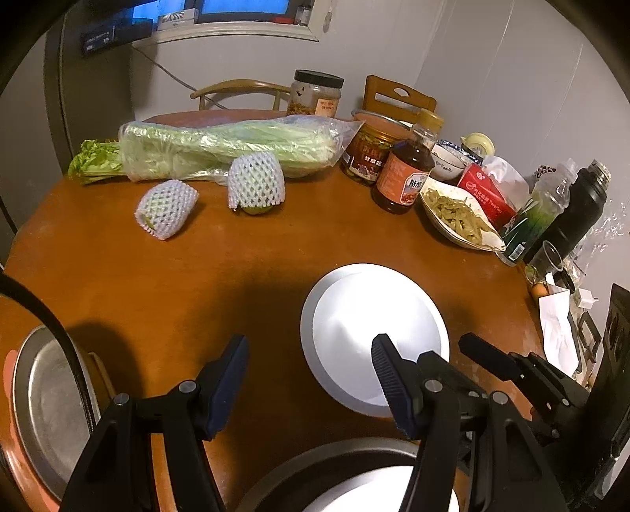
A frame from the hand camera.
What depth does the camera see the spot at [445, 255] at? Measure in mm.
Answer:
approximately 296 mm
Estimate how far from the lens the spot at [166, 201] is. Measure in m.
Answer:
approximately 0.188 m
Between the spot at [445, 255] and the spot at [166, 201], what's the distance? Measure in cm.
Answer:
approximately 34.0 cm
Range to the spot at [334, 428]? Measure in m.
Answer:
approximately 0.151 m
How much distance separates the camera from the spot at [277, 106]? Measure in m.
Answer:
approximately 1.016 m
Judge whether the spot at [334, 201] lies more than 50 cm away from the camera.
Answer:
no
